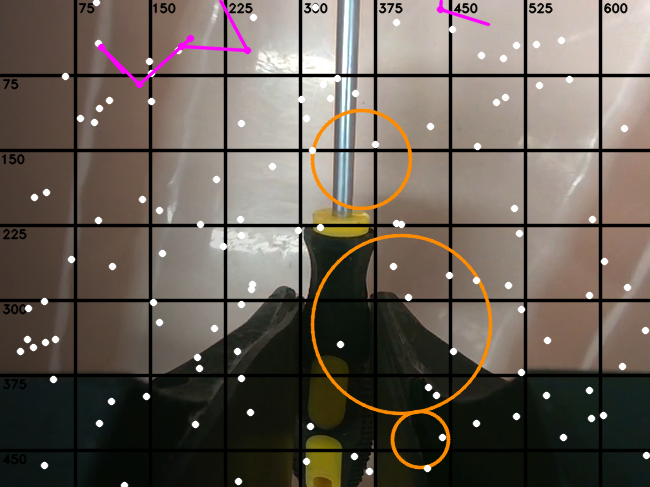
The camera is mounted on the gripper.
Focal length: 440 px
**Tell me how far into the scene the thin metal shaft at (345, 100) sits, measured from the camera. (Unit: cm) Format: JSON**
{"value_cm": 11.7}

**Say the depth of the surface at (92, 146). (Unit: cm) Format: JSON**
{"value_cm": 14.5}

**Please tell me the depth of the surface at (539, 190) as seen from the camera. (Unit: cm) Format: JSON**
{"value_cm": 16.5}

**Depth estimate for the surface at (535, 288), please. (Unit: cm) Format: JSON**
{"value_cm": 17.6}

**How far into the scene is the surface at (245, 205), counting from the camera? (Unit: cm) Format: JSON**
{"value_cm": 18.0}

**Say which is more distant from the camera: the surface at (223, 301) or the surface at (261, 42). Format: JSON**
{"value": "surface at (223, 301)"}

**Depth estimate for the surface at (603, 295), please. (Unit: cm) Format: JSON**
{"value_cm": 17.0}

